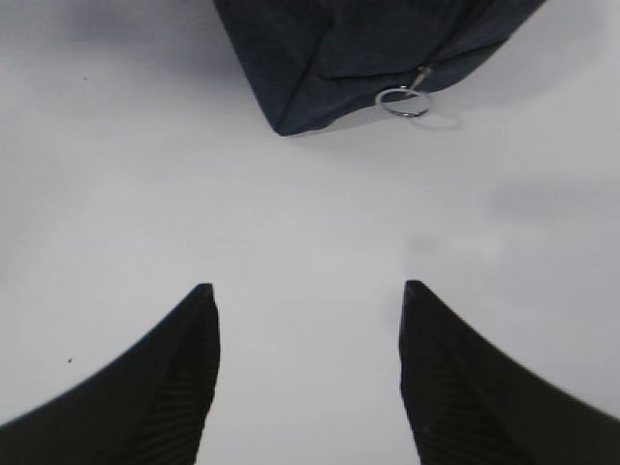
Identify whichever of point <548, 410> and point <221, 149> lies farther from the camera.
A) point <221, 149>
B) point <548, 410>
A
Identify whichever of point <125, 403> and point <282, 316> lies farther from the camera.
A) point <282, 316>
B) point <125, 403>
A
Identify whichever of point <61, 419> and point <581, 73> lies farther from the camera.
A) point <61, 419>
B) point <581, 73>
B
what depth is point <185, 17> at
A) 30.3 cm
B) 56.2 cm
A
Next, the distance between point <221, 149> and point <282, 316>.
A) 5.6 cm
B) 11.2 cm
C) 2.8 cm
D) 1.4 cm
B
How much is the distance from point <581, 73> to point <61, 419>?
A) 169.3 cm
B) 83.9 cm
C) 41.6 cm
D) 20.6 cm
C
